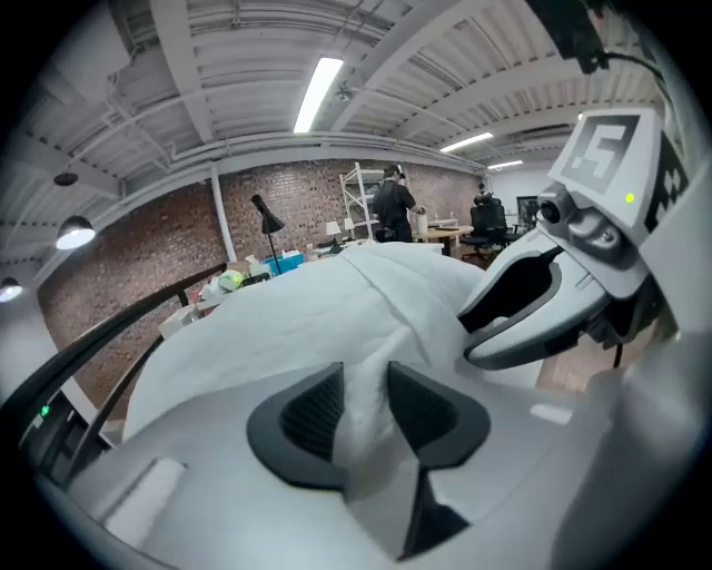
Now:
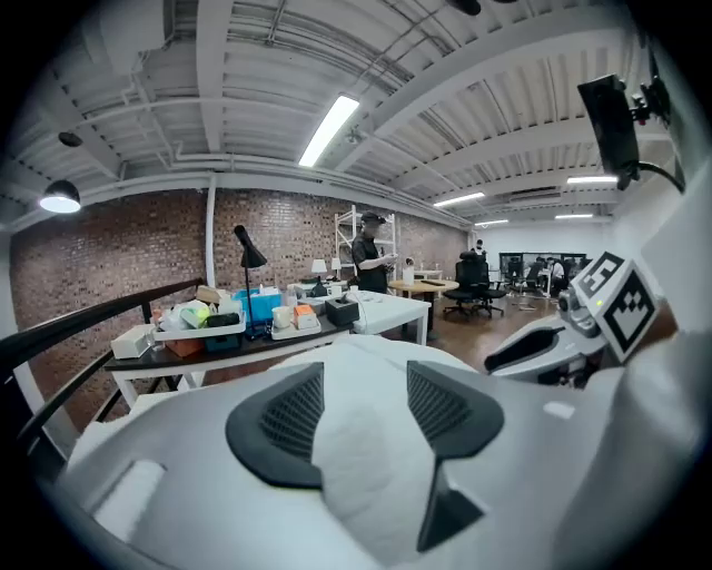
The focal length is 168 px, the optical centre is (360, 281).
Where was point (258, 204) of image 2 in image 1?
[262, 180]
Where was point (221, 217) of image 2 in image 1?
[230, 202]
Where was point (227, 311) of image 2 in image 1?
[259, 272]
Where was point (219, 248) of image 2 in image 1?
[235, 231]
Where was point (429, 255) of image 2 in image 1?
[443, 204]
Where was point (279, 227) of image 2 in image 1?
[287, 199]
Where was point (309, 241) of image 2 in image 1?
[319, 206]
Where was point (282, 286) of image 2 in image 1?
[301, 250]
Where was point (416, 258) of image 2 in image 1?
[429, 208]
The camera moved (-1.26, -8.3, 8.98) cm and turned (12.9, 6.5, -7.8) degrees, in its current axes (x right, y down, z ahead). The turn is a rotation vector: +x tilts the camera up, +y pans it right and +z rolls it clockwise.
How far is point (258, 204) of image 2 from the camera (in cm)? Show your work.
In image 1: (262, 180)
Lens distortion: too large to triangulate
Estimated depth ≈ 234.2 cm
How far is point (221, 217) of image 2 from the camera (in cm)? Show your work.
In image 1: (230, 202)
Lens distortion: too large to triangulate
Estimated depth ≈ 204.4 cm
